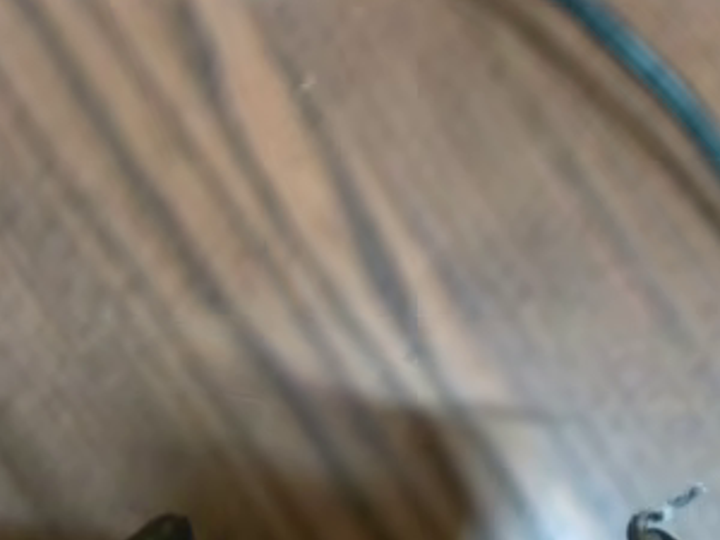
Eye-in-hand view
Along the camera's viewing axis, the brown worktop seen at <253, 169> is 12.5 cm out.
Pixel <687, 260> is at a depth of 13.6 cm.
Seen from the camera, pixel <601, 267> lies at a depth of 13.3 cm.
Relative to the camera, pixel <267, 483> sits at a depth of 11.7 cm.
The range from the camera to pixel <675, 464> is 12.9 cm.
